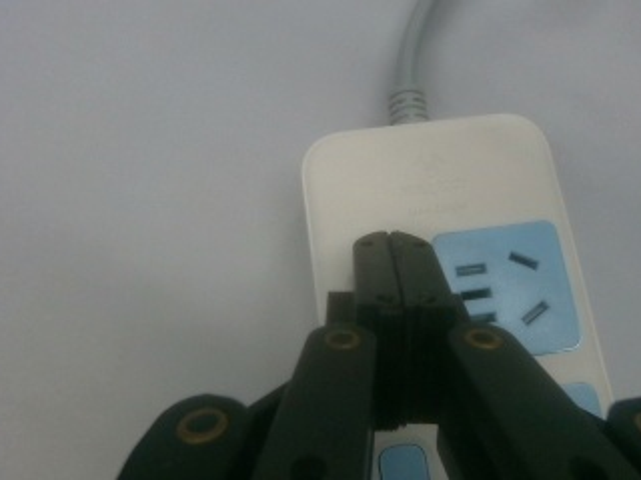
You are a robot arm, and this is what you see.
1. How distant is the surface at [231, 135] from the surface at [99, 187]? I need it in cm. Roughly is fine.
around 5 cm
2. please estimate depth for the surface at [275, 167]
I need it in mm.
around 151 mm
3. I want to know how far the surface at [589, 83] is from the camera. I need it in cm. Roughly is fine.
around 16 cm
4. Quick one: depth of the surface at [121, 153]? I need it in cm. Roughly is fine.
around 15 cm
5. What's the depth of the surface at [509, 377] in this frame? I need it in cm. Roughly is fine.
around 6 cm
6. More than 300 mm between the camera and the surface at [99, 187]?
nope
